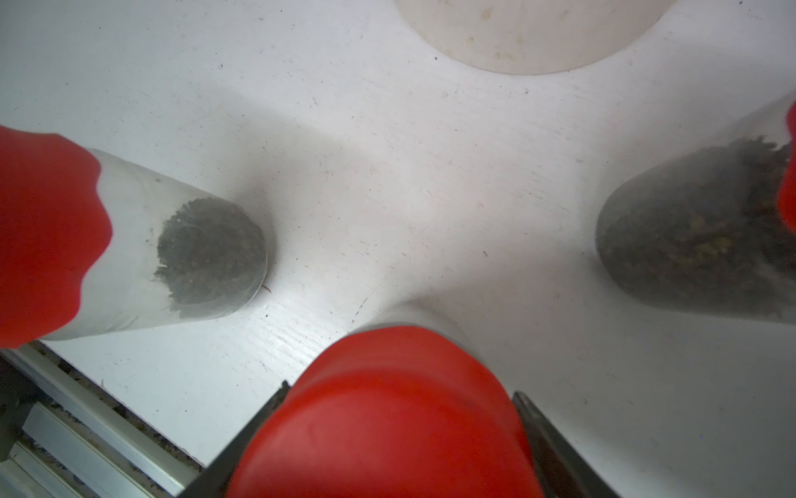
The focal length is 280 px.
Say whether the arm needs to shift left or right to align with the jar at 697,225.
right

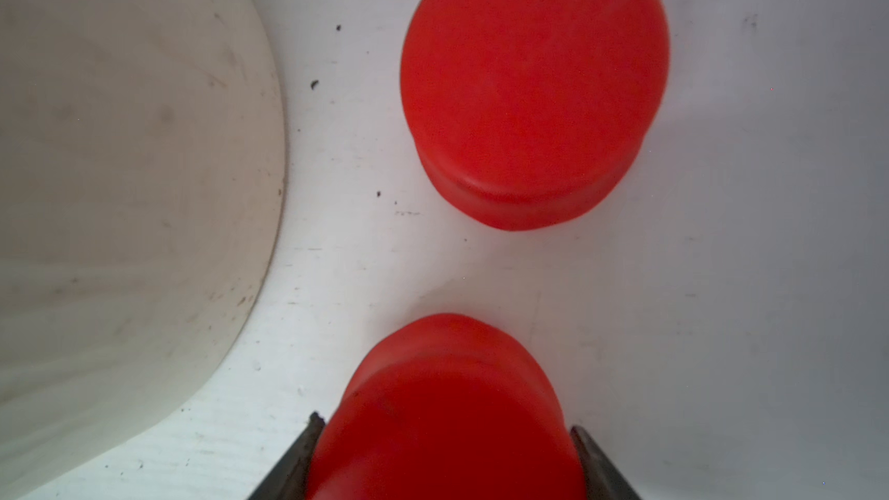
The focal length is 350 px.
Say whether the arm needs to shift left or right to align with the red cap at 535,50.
right

